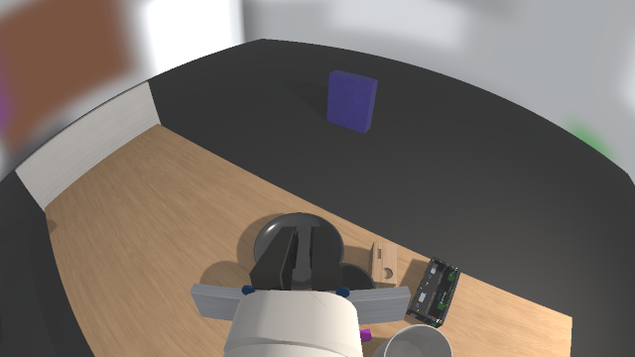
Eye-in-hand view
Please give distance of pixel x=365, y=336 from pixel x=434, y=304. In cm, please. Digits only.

14.2

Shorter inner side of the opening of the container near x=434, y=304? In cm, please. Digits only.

5.4

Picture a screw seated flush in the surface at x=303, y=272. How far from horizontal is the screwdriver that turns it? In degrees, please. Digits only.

90

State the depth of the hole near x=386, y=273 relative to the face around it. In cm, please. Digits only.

0.6

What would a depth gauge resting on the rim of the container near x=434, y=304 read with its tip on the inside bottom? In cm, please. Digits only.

1.9

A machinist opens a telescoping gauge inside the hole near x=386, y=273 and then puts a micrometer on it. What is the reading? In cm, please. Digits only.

2.2

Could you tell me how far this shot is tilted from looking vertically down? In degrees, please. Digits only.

47

